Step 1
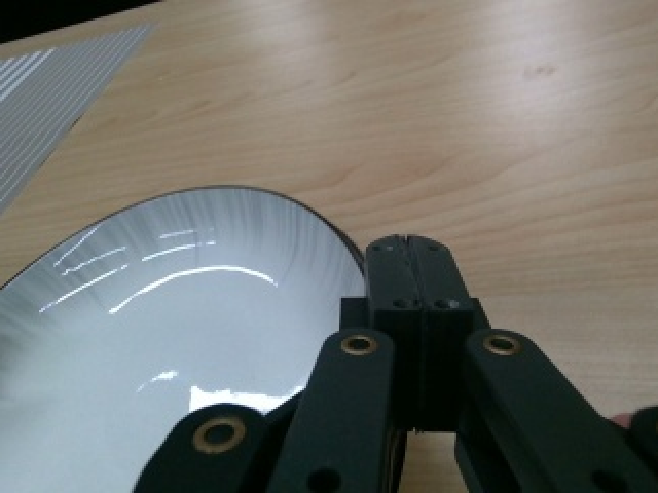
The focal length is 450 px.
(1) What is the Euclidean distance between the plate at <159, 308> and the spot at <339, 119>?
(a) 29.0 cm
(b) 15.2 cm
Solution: b
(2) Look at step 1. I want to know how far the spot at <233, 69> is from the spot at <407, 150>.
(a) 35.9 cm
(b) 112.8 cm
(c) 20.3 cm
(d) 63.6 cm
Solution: c
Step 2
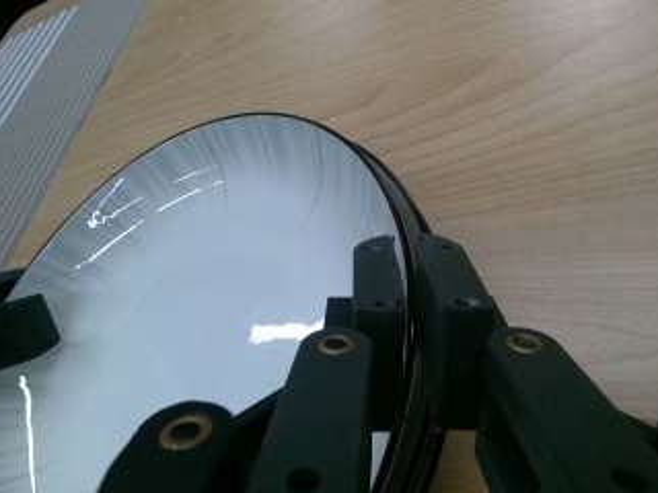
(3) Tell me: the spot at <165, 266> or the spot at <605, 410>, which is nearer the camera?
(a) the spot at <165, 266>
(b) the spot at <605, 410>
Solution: b
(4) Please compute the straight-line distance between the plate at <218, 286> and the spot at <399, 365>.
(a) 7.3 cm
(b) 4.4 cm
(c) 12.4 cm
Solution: c
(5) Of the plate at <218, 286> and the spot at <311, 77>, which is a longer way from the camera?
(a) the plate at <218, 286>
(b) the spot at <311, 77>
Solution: b
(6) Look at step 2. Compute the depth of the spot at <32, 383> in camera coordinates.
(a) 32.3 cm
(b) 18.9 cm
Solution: b
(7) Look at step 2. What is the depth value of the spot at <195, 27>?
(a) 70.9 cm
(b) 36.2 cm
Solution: b
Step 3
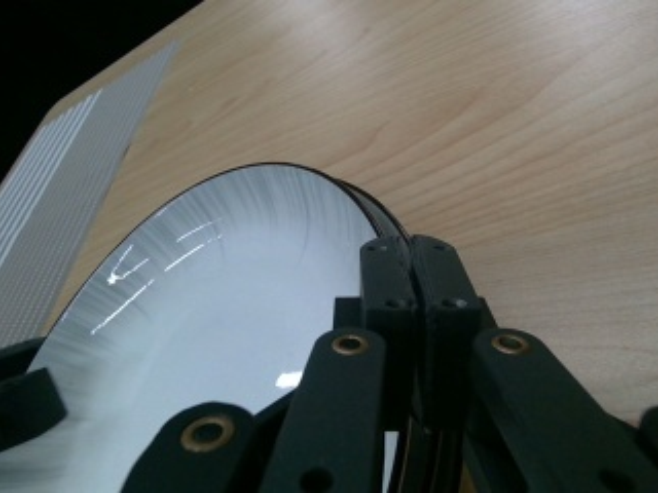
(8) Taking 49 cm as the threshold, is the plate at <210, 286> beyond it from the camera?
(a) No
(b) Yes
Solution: a
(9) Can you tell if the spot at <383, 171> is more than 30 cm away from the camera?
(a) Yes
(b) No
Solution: b
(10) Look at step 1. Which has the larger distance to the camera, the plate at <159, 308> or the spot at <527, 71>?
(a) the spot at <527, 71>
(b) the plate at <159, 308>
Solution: a
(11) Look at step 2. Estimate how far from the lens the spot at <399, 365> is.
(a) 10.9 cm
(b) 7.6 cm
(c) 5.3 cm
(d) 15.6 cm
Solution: b
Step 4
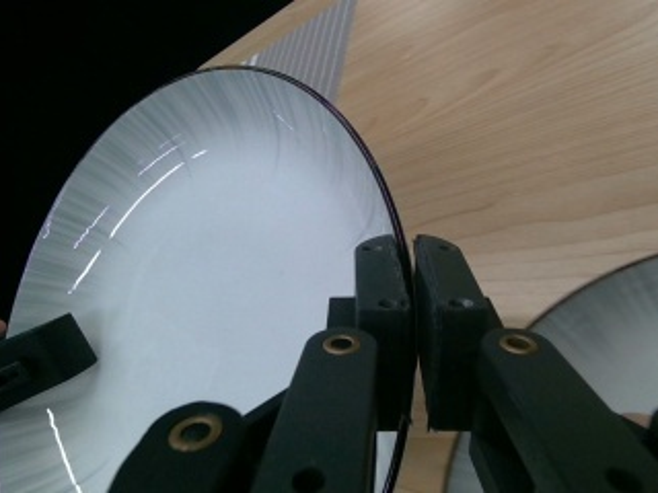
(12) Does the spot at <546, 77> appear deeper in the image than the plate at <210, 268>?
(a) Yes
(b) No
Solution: a
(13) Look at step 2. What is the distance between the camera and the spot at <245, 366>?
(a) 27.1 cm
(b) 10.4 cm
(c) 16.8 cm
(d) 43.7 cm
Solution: c
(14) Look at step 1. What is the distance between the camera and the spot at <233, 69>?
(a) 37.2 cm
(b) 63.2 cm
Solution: a
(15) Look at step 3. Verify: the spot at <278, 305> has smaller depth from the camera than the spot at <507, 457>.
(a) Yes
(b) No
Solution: b
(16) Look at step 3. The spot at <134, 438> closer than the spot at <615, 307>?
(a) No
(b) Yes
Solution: a
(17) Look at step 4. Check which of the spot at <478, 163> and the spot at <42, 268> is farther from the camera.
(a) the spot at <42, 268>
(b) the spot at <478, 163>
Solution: b
